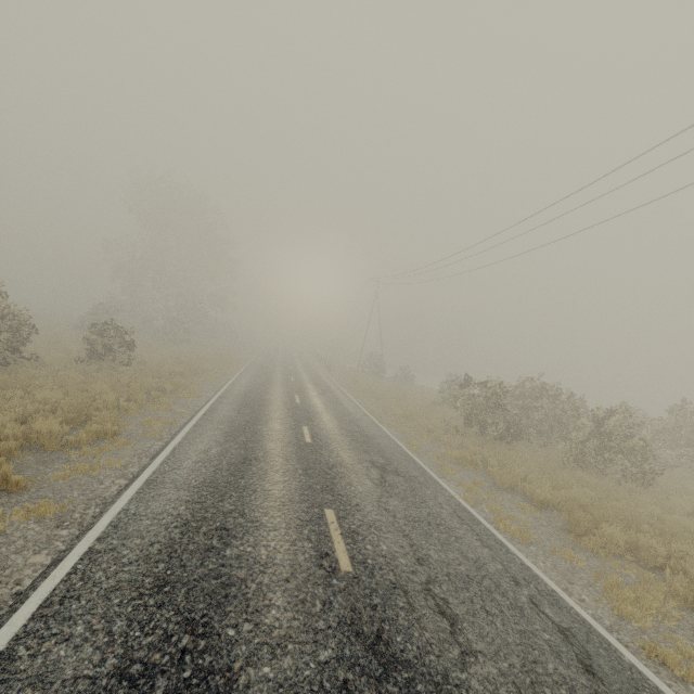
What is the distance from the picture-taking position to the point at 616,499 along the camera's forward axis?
1095 centimetres

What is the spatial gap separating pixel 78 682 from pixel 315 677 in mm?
2083

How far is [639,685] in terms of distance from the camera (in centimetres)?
411

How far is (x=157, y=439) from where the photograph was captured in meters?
9.43

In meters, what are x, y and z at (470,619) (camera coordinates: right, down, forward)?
(1.61, 3.58, 4.55)

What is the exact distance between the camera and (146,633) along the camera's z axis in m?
3.57

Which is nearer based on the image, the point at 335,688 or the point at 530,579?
the point at 335,688

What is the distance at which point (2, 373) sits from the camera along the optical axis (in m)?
12.6

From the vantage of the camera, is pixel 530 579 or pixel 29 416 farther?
pixel 29 416

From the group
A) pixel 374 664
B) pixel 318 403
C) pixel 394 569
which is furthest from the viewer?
pixel 318 403

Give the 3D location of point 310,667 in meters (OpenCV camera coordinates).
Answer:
(-0.36, 3.22, 3.48)

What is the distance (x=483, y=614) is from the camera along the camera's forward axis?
15.5ft

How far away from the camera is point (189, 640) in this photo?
3568 mm

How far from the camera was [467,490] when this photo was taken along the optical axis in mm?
9617

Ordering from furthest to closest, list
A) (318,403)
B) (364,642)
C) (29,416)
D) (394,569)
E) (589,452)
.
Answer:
(318,403)
(589,452)
(29,416)
(394,569)
(364,642)

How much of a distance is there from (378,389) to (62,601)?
21.9 metres

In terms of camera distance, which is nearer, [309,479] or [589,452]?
[309,479]

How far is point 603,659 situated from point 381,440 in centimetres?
860

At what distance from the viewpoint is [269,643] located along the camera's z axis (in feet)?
12.0

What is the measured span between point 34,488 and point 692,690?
1026 centimetres
